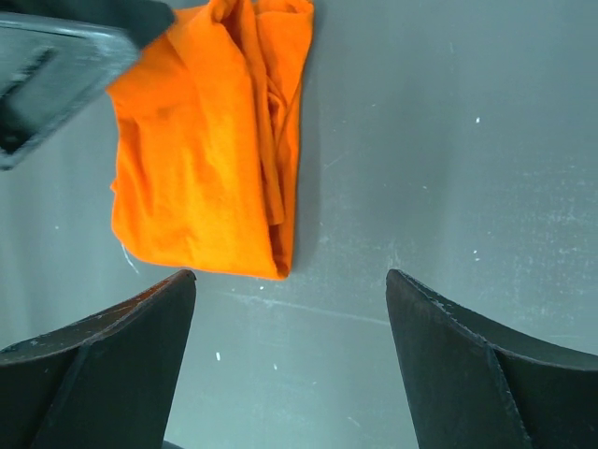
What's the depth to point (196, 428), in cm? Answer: 37.4
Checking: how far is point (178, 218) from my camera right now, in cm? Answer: 28.6
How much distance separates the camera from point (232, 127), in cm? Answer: 25.7
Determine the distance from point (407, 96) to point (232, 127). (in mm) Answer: 121
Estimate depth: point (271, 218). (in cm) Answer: 27.5
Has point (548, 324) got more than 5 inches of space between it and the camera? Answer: yep
